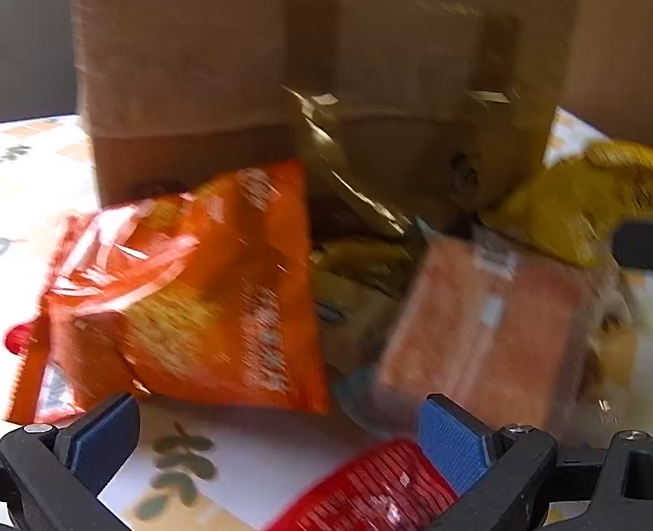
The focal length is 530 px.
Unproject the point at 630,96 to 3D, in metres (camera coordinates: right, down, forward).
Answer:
(0.421, -0.229, 0.609)

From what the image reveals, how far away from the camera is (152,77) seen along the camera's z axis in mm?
195

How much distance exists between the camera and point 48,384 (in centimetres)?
19.8

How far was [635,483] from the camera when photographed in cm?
8.1

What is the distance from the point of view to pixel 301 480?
7.01 inches

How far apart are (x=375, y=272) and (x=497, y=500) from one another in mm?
194

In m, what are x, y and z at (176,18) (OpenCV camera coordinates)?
(-0.056, -0.096, 0.183)

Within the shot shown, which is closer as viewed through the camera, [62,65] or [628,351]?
[628,351]

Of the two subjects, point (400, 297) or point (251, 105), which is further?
point (400, 297)

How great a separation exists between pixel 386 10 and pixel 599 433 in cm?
20.1

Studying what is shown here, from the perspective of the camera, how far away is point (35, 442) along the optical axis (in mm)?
83

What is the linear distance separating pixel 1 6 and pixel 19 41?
111 millimetres

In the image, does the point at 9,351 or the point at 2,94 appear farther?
the point at 2,94

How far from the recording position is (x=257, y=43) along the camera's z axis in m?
0.196

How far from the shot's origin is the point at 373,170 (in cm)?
25.1

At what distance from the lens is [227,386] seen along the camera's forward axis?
0.584 feet

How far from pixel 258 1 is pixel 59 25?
129.5 cm

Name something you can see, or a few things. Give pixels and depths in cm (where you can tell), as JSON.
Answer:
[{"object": "orange snack bag", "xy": [189, 294], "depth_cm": 17.2}, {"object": "red packet", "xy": [358, 505]}, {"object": "orange-wrapped cracker pack", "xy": [485, 336]}]
